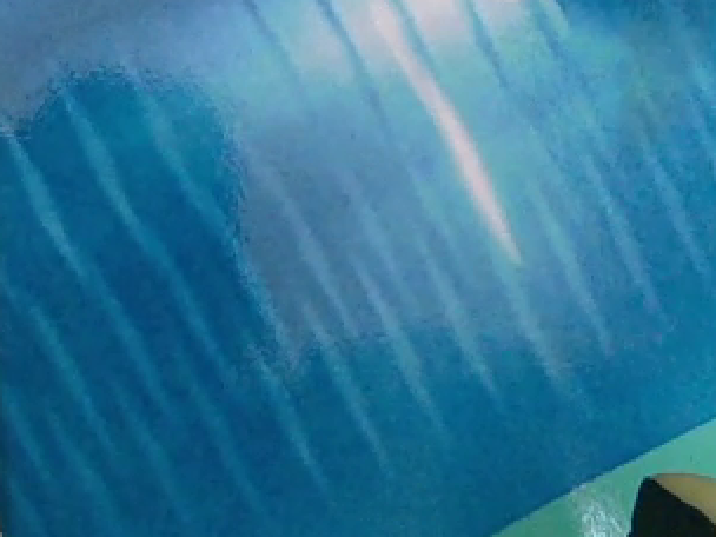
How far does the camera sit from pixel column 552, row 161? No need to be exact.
It's roughly 11 centimetres from the lens.

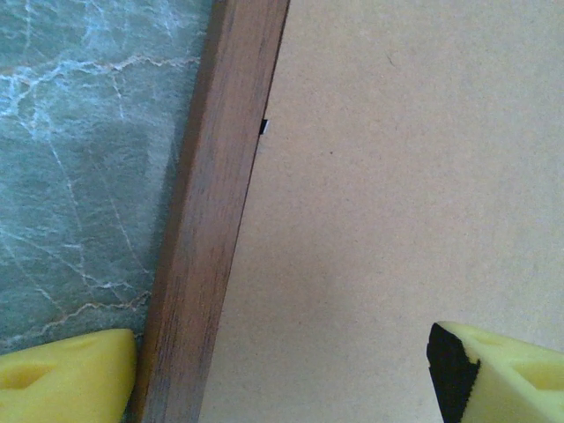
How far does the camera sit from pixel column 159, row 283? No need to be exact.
It's roughly 9 centimetres from the lens.

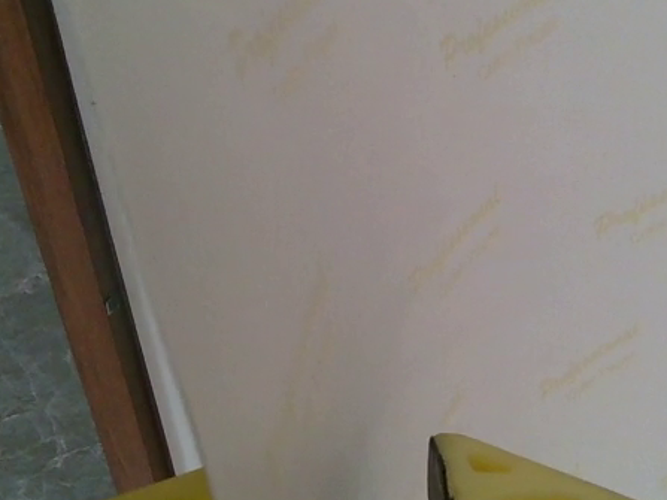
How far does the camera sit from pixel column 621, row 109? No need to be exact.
It's roughly 14 centimetres from the lens.

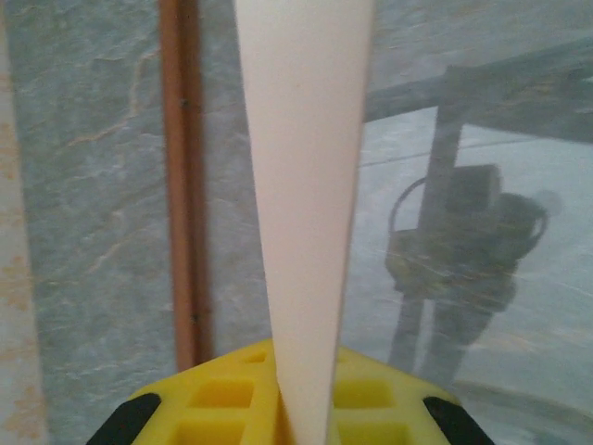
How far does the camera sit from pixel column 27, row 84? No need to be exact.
It's roughly 31 centimetres from the lens.

